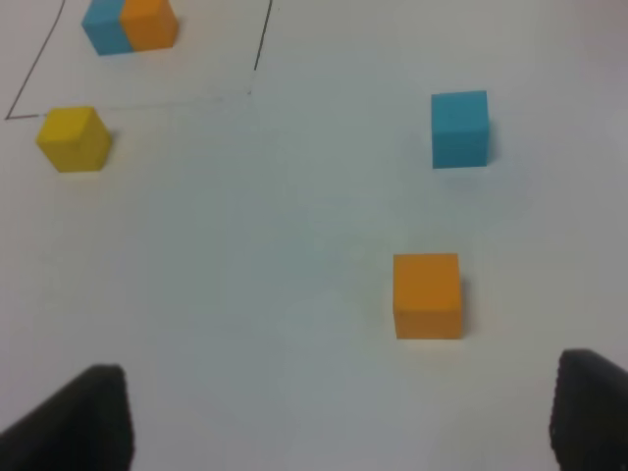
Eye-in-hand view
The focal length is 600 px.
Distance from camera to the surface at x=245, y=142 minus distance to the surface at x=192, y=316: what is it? 0.098 metres, approximately.
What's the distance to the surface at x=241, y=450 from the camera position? 0.347 metres or so.
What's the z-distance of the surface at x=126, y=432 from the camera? I'd say 0.118 metres.
